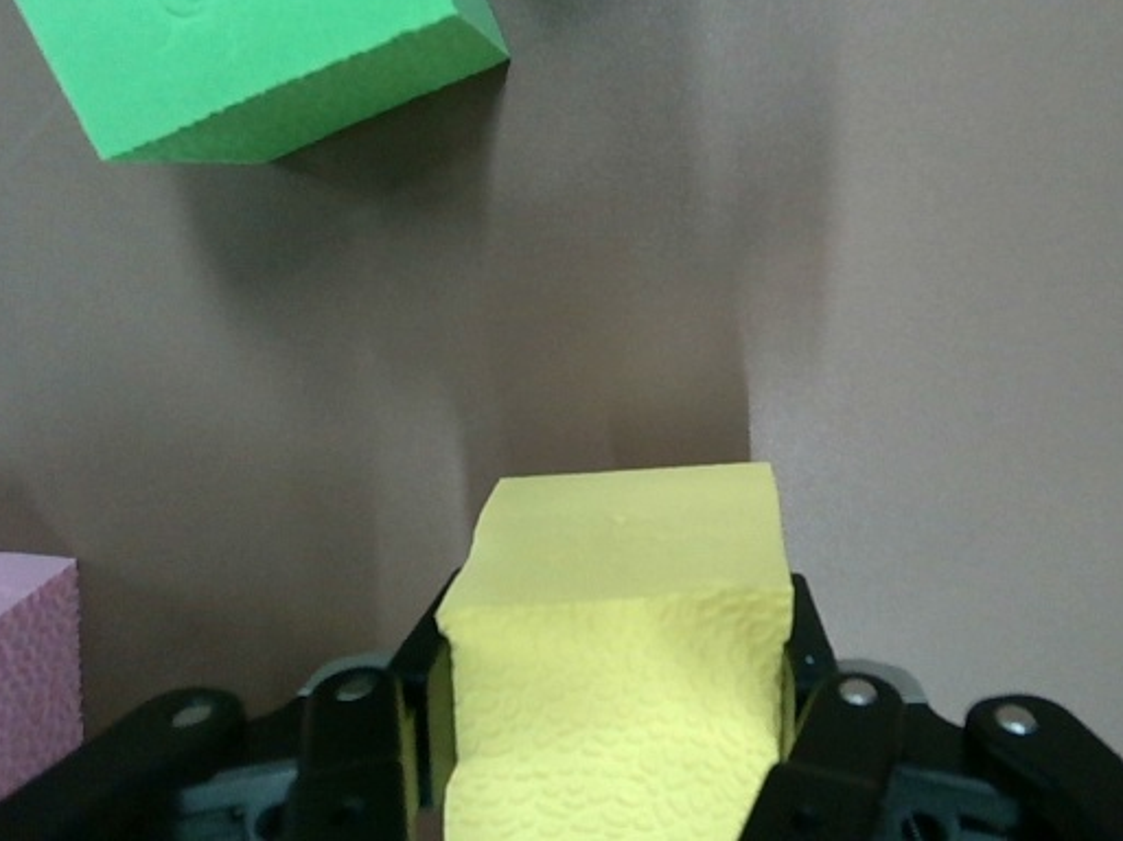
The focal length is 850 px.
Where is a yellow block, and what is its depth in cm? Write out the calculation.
Pixel: (614, 616)
Edges: (454, 652), (780, 652)
Span in pixels = 780 − 454 = 326 px
Physical span ≈ 4.8 cm
Distance = focal length × physical span / span in pixels = 850 × 4.8 / 326 = 12.5 cm
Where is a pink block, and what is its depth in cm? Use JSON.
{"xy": [25, 594], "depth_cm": 18.6}
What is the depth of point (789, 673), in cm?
12.0
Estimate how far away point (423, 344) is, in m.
0.197
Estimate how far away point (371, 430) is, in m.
0.200
